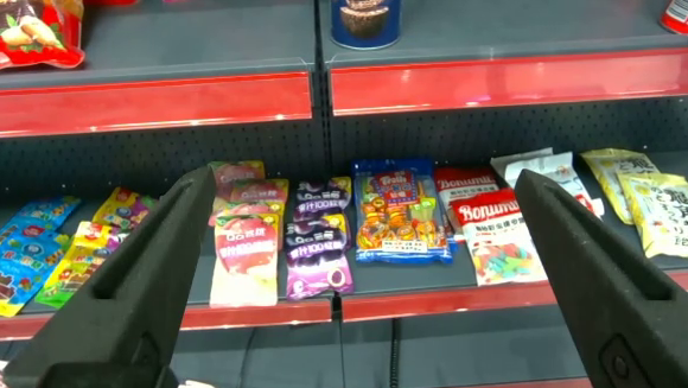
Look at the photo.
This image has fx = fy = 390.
Pixel (412, 358) and the candy bags at (314, 235): distance, in mm? -> ~499 millimetres
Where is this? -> At dark store-style shelves
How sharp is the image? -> Fairly clear, slightly soft
Need depth of pixel (507, 24) from the camera. I need it in mm. -> About 407 millimetres from the camera.
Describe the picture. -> Two dark gripper fingers are in front of grey shelves with red front strips, where colourful snack bags are laid out in a row.
